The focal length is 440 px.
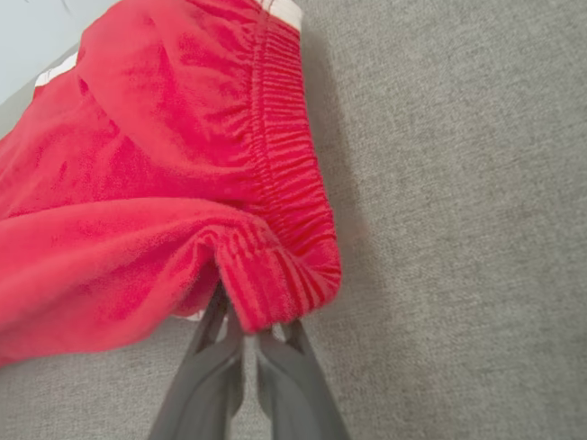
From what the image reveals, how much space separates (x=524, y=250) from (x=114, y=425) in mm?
145

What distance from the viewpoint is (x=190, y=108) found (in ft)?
0.509

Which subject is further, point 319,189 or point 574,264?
point 319,189

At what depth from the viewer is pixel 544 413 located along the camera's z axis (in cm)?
9.2

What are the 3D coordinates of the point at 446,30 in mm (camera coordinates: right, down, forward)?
(50, -62, 157)

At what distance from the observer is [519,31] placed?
141 mm

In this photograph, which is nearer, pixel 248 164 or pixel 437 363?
pixel 437 363

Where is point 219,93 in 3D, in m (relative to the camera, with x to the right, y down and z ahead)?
(-0.026, -0.043, 0.157)

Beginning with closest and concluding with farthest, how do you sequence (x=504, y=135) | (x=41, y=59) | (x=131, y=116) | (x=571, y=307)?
(x=571, y=307)
(x=504, y=135)
(x=131, y=116)
(x=41, y=59)

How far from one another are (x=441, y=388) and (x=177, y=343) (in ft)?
0.300

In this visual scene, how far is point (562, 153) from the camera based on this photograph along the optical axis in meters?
0.117

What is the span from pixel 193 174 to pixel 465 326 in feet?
0.309

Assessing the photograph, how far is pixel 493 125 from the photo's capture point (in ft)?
0.428

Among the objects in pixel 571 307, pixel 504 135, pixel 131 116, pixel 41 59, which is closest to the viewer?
pixel 571 307

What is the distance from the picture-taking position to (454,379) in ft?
0.343

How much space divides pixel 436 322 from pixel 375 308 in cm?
1.7

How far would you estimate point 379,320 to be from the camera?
0.121 m

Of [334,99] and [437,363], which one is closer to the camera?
[437,363]

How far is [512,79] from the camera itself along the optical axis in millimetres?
134

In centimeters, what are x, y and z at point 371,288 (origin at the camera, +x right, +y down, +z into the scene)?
(2.2, 2.0, 12.6)

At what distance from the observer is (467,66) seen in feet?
0.476

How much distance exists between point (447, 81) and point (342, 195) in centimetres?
4.7

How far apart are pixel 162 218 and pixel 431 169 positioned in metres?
0.082
